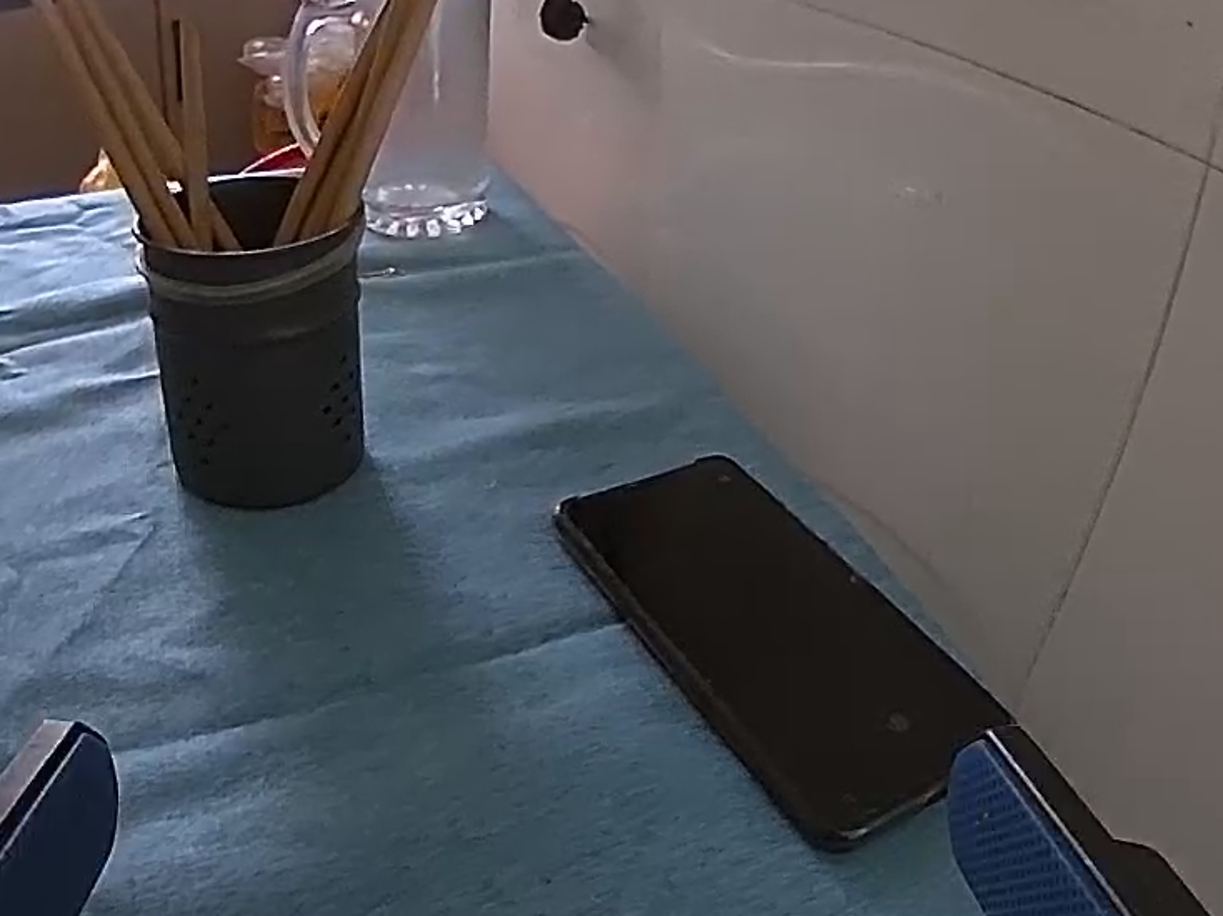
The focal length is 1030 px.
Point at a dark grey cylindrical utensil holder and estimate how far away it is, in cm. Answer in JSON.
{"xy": [259, 342], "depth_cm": 32.8}
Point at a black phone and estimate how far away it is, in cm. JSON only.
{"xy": [822, 687], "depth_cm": 28.4}
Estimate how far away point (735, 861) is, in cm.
24.2
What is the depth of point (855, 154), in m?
0.508
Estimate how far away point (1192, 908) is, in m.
0.071
